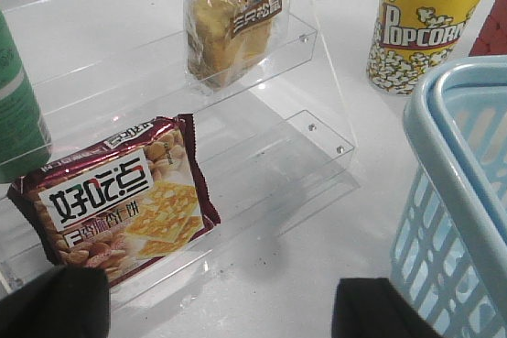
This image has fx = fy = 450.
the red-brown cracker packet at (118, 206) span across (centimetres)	13.8
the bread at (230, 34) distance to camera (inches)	14.8
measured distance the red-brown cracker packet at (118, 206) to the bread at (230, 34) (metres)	0.169
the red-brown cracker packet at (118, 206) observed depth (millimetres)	344
